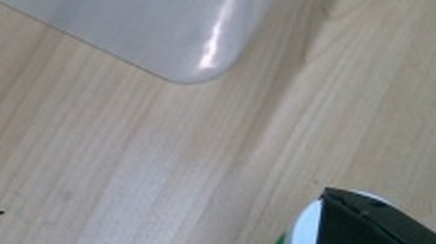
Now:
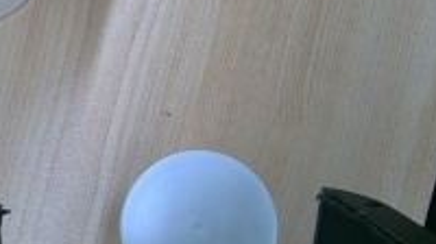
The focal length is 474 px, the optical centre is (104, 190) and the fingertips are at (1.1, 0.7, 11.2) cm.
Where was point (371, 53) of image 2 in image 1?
out of view
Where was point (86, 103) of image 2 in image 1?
[250, 158]
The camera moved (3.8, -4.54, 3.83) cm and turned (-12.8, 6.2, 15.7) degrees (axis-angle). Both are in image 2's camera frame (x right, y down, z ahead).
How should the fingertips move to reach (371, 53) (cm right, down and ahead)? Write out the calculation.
In image 1: out of view, so can't triangulate
Estimated depth ≈ 16.7 cm
Right of the camera = (x - centre x) · depth / focal length = (371 - 104) · 16.7 / 474 = 9.4 cm
Down from the camera = (y - centre y) · depth / focal length = (53 - 190) · 16.7 / 474 = -4.8 cm
From the fingertips = (right, down, depth) - fingertips = (9.4, -4.8, 16.7) - (1.1, 0.7, 11.2) = (8.3, -5.5, 5.5) cm
Would the fingertips close on that exact spot? no
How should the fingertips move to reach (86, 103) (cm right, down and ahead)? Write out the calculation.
In image 1: (250, 158)
Lens distortion: small
Corrected for the turn = (250, 158) rotated by (12.8, -6.2, -15.7) degrees = (173, 19)
Disparity in x = 173 - 86 = 87 px
Pixels from centre = 173 - 104 = 69 px
Depth = (focal length · move right - pixels from centre · move ahead) / disparity = (474 · 3.8 - 69 · 3.83) / 87 = (1801.2 - 264.27) / 87 = 1536.93 / 87 = 17.7 cm
Right of the camera = (x - centre x) · depth / focal length = (86 - 104) · 17.7 / 474 = -0.7 cm
Down from the camera = (y - centre y) · depth / focal length = (103 - 190) · 17.7 / 474 = -3.2 cm
From the fingertips = (right, down, depth) - fingertips = (-0.7, -3.2, 17.7) - (1.1, 0.7, 11.2) = (-1.8, -3.9, 6.5) cm
Would the fingertips close on that exact spot? no
